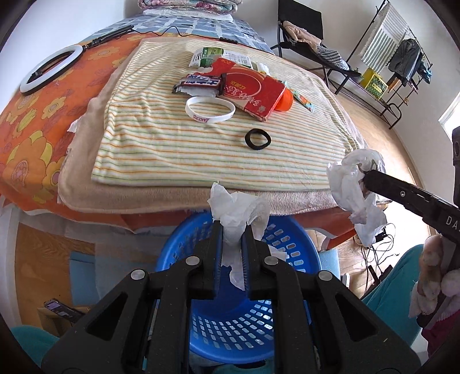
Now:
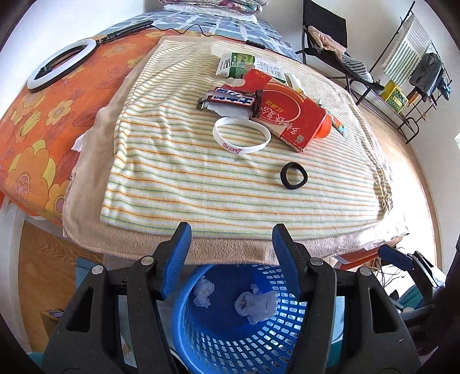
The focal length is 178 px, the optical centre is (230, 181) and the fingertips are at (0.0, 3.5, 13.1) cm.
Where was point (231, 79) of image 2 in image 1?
[202, 68]
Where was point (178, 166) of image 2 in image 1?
[156, 135]
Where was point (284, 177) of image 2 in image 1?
[248, 140]
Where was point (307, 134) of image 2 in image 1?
[268, 105]
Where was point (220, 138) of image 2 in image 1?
[191, 112]
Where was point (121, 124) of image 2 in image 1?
[110, 107]
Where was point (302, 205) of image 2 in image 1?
[267, 162]
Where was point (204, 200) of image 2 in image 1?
[178, 158]
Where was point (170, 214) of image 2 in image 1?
[148, 169]
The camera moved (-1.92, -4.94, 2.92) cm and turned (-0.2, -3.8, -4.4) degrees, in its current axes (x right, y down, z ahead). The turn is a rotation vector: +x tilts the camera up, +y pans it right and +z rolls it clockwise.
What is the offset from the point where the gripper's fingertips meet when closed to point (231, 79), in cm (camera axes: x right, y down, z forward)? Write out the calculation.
In image 1: (202, 68)
Lens distortion: too large to triangulate
Depth ≈ 24.6 cm
Right of the camera ≈ 0.2 cm
Down from the camera ≈ -16.0 cm
Offset = (right, down, depth) - fingertips = (0.2, -16.0, 24.6) - (0.0, 3.5, 13.1) = (0.2, -19.5, 11.5) cm
Would closing now pinch that exact spot? no
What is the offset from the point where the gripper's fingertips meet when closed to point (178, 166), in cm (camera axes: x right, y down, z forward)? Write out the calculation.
In image 1: (156, 135)
Lens distortion: too large to triangulate
Depth ≈ 17.9 cm
Right of the camera ≈ -5.4 cm
Down from the camera ≈ -1.5 cm
Offset = (right, down, depth) - fingertips = (-5.4, -1.5, 17.9) - (0.0, 3.5, 13.1) = (-5.4, -5.0, 4.8) cm
Would closing now pinch that exact spot? no
